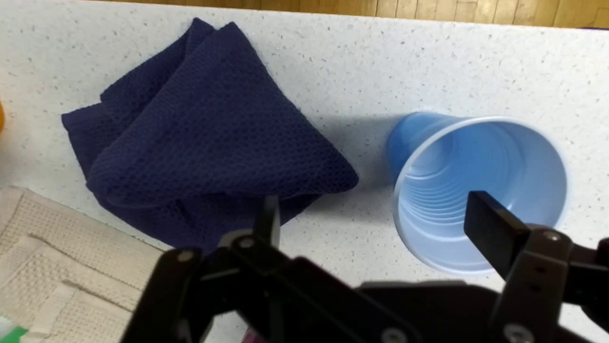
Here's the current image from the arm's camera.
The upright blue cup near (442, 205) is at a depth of 26 centimeters.
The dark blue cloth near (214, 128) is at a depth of 25 centimeters.
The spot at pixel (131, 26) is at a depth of 28 centimeters.
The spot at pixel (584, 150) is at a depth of 30 centimeters.
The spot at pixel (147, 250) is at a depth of 34 centimeters.
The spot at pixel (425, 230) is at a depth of 22 centimeters.
